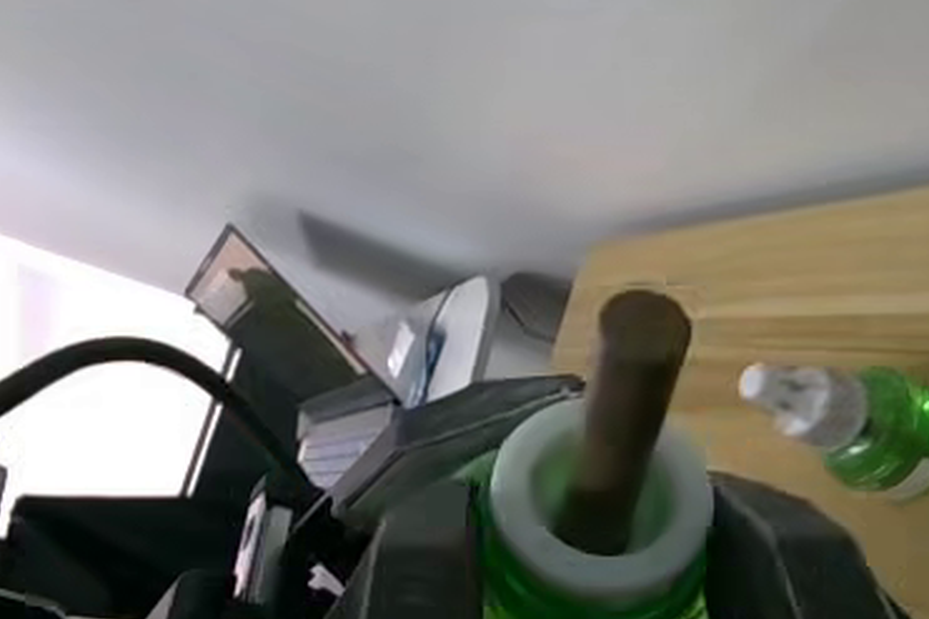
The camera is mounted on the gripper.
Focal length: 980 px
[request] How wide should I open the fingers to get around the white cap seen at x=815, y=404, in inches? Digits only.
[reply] 1
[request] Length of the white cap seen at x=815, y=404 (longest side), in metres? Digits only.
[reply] 0.04
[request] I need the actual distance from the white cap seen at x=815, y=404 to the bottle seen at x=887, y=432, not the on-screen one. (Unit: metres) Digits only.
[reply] 0.03
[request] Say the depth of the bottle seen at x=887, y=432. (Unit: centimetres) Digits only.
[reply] 34
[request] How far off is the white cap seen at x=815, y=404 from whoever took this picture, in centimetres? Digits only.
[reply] 33
